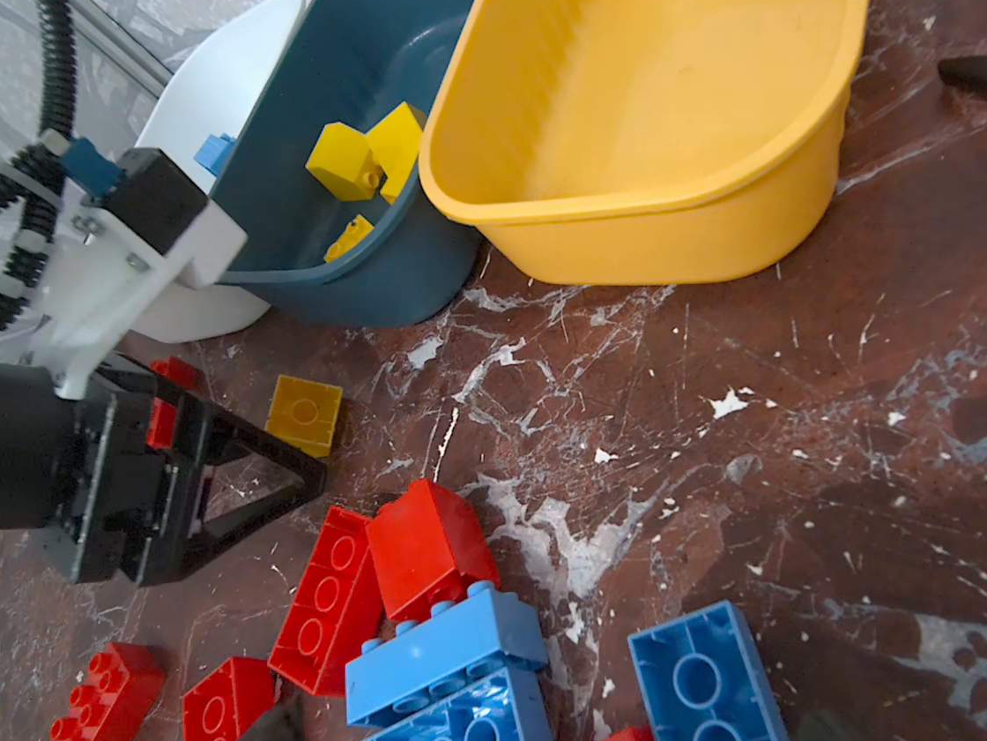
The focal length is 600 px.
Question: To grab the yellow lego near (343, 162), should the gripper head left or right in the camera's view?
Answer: left

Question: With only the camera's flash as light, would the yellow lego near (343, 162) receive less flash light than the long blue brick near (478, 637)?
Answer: yes

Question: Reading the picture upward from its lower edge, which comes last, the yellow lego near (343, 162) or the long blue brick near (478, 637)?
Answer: the yellow lego

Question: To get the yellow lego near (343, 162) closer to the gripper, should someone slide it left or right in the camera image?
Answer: right

